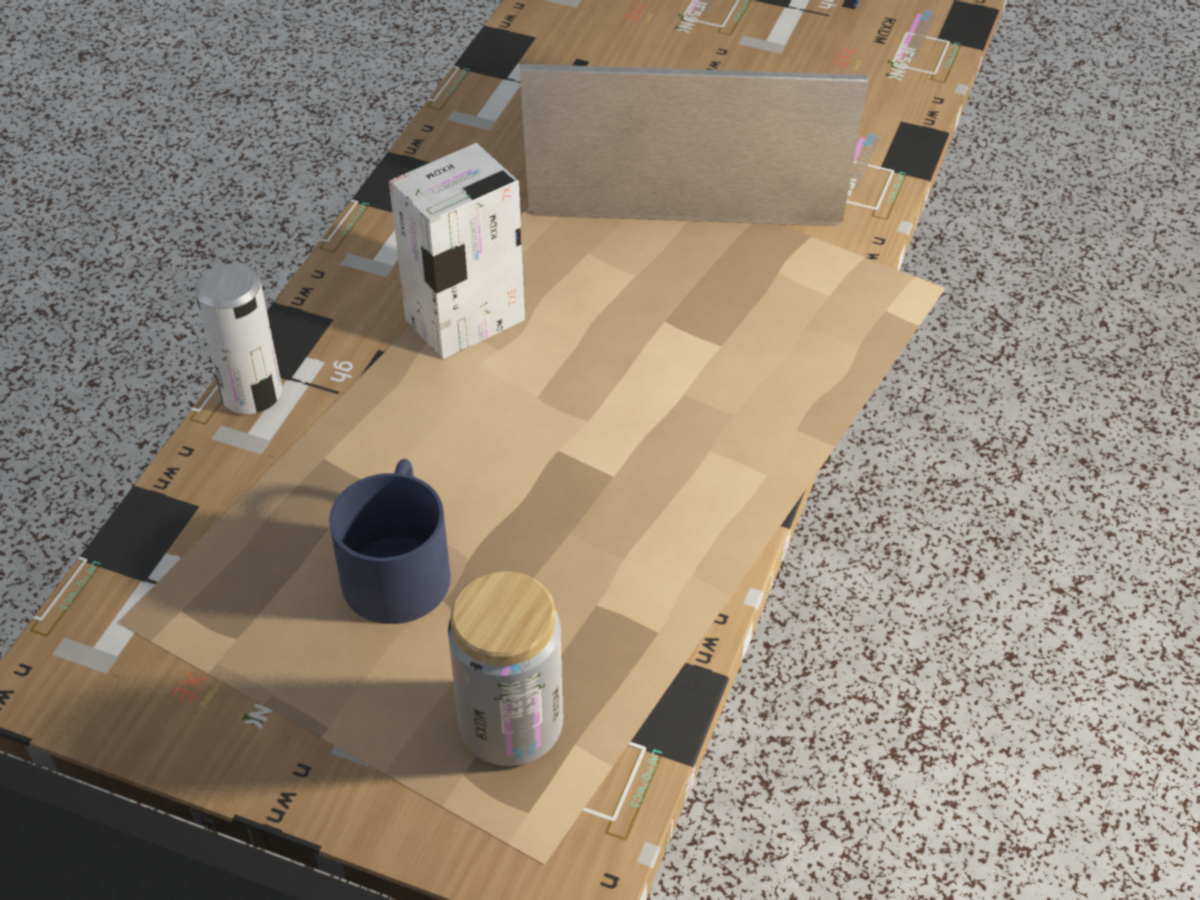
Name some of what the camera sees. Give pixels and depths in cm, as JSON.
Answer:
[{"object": "can", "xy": [239, 338], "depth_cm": 136.4}, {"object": "jar", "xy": [506, 668], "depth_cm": 111.1}]

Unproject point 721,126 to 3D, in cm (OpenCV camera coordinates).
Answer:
(11.0, -29.2, 149.3)

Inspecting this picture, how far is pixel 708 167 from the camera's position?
1.540m

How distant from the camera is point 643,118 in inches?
58.66

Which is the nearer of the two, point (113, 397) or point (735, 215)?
point (735, 215)

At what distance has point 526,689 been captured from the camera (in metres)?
1.129

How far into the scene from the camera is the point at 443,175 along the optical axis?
4.587 feet

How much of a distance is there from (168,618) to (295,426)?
217 millimetres

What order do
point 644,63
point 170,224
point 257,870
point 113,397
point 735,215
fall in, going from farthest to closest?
1. point 170,224
2. point 113,397
3. point 644,63
4. point 735,215
5. point 257,870

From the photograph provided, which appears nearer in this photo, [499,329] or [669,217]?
[499,329]

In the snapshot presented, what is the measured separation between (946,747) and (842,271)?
79.2 centimetres

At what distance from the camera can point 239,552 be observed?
133.5cm

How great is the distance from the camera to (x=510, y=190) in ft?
4.578

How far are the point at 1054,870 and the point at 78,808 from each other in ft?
4.331

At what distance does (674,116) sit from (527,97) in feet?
0.436

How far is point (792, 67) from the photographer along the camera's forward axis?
177.7cm

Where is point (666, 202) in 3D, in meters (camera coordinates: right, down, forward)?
(0.064, -0.237, 1.584)

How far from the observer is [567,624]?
1288 millimetres
